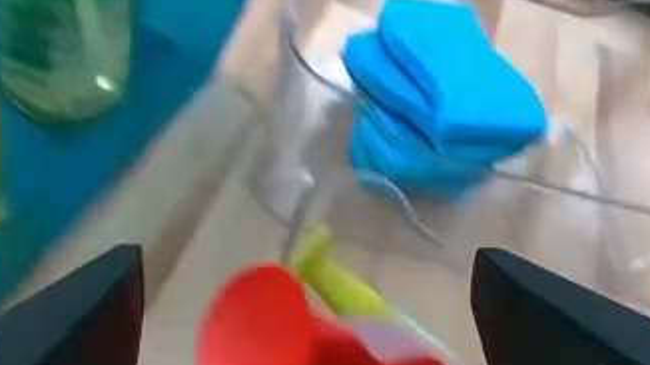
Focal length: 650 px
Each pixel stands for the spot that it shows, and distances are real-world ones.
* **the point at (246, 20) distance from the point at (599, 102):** 28.6 centimeters
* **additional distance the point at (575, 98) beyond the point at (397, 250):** 15.5 centimeters
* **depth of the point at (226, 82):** 40.7 centimeters
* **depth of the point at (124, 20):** 31.5 centimeters
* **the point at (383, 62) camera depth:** 36.8 centimeters
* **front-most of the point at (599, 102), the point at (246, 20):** the point at (246, 20)
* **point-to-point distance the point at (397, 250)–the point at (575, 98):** 24.2 centimeters
